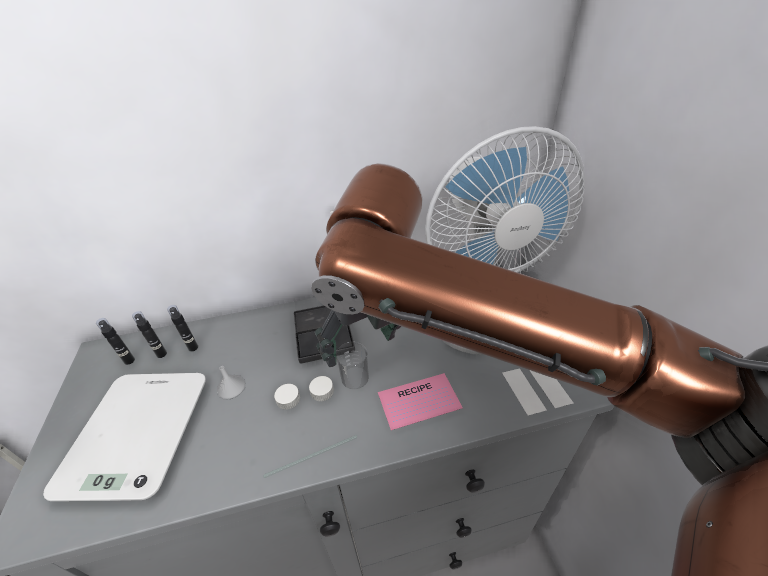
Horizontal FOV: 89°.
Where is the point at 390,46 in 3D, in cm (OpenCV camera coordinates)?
(1.0, -38.3, 61.5)

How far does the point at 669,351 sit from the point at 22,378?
113.9 centimetres

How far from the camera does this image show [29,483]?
0.59m

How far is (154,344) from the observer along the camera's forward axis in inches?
29.27

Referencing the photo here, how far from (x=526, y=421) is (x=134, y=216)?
29.68 inches

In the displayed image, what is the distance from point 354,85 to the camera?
0.64m

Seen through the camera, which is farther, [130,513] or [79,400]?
[79,400]

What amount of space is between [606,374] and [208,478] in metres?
0.56

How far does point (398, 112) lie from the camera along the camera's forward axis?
68.2 centimetres

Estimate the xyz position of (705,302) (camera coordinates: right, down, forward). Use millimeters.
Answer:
(441, 20, 533)

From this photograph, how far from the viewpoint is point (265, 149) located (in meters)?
0.67

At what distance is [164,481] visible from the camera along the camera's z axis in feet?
1.91

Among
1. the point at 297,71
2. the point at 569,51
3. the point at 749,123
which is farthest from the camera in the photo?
the point at 569,51

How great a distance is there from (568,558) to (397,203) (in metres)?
1.17

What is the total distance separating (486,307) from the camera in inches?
11.53

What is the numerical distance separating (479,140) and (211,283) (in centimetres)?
61.1

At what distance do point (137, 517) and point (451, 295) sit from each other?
56.6cm

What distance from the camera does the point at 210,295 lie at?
82.1 centimetres

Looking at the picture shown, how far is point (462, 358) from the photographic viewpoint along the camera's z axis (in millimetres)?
735

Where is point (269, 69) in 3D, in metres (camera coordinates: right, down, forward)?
(-0.175, -0.335, 0.594)

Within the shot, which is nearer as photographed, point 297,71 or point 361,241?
point 361,241

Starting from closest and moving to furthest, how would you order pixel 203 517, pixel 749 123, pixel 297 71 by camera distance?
1. pixel 749 123
2. pixel 203 517
3. pixel 297 71

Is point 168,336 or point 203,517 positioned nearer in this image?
point 203,517
